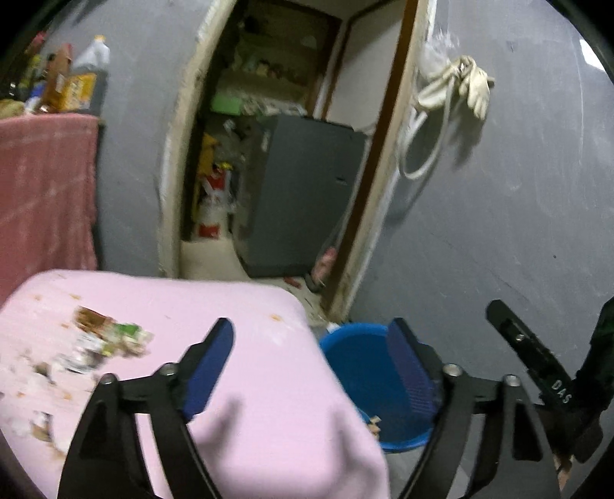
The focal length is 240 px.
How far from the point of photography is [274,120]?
908 mm

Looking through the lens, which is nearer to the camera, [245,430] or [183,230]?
[245,430]

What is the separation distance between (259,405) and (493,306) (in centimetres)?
20.3

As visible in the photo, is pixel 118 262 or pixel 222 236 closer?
pixel 118 262

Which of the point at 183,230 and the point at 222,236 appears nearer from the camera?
the point at 183,230

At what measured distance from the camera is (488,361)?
0.502 metres

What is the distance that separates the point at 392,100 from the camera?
71.7 cm

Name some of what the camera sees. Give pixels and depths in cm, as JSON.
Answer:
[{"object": "blue bucket", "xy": [365, 368], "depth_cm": 48.0}, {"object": "pink cloth-covered table", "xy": [250, 384], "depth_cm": 18.9}]

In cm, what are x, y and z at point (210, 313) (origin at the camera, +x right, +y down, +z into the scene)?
(-11.9, 6.5, 26.2)

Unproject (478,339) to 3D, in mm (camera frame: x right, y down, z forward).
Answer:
(518, 247, 550)

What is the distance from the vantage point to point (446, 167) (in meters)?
0.684

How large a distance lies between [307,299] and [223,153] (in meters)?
1.113

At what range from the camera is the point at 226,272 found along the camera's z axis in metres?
1.238

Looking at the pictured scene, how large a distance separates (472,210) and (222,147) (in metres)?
1.485

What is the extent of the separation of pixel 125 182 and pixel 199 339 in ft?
1.820

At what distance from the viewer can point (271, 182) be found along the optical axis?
1.014 metres

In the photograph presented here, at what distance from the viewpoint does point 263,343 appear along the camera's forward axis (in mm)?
239

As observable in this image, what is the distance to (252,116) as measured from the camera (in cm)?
139.6
